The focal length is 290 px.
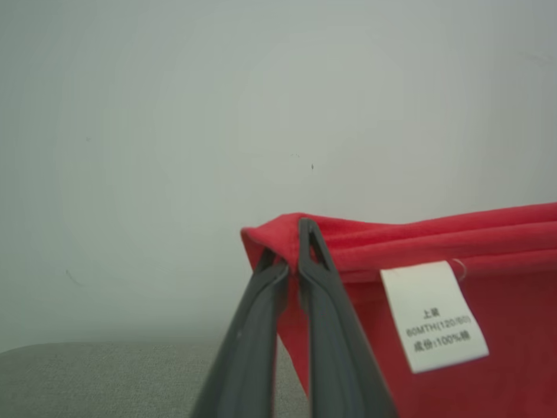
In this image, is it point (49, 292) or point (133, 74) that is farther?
point (49, 292)

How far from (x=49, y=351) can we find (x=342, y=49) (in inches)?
22.92

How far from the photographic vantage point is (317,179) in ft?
1.608

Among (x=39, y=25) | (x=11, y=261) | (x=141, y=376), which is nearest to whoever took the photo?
(x=141, y=376)

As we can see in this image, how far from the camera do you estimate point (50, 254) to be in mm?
475

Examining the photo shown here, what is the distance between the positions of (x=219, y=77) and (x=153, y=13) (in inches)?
5.16

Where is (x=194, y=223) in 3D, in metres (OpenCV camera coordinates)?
(-0.140, 0.024, 0.488)

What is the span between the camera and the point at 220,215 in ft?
1.606

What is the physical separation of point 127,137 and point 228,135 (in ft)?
0.504

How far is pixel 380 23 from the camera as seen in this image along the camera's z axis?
1.438ft

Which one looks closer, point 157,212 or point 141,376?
point 141,376

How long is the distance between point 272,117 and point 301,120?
0.047 meters

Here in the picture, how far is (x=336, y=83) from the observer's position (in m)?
0.456

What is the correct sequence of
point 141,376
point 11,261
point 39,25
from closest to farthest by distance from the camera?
1. point 141,376
2. point 39,25
3. point 11,261

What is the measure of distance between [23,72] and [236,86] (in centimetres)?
31.6

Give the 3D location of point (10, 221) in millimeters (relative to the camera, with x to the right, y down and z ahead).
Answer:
(-426, 20, 457)

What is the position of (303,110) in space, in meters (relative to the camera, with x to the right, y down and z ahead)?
(0.040, -0.159, 0.462)

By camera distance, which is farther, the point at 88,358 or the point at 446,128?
the point at 446,128

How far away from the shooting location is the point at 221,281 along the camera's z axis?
517 millimetres

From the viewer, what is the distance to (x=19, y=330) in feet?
1.639

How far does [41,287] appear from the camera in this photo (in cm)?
48.6

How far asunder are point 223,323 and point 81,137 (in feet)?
1.268

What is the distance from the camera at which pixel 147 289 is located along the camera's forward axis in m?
0.505
